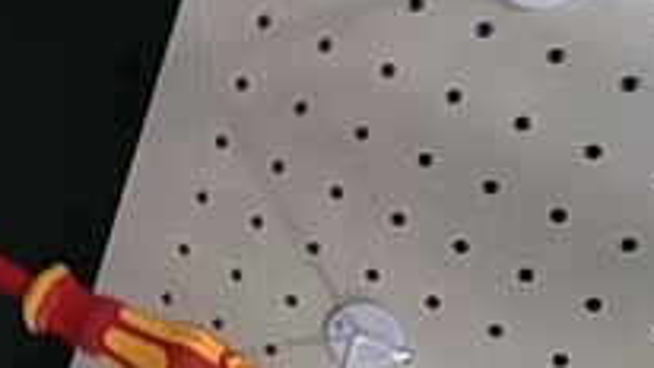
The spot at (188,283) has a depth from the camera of 33.9 cm.
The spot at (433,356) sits 32.4 cm from the camera.
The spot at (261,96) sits 31.2 cm from the camera.
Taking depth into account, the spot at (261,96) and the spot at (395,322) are 12.0 cm apart.
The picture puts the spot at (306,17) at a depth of 30.0 cm.
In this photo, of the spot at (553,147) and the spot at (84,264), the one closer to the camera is the spot at (553,147).
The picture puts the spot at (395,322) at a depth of 32.2 cm.
